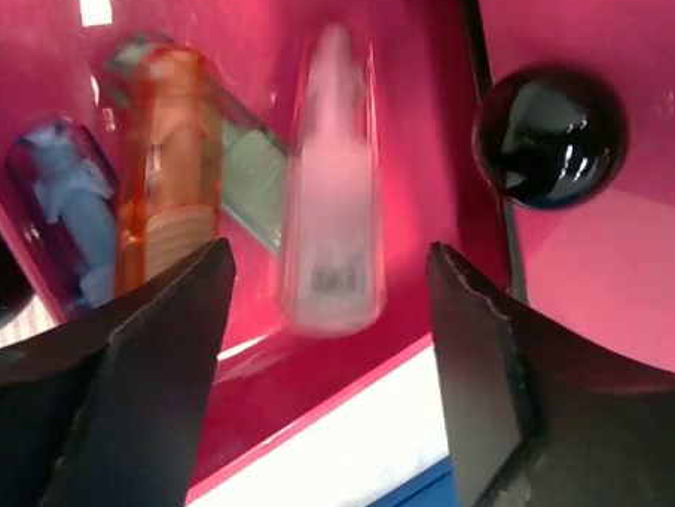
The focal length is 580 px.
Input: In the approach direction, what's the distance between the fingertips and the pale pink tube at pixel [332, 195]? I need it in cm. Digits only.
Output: 0.8
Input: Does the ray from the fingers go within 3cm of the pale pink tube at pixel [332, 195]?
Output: yes
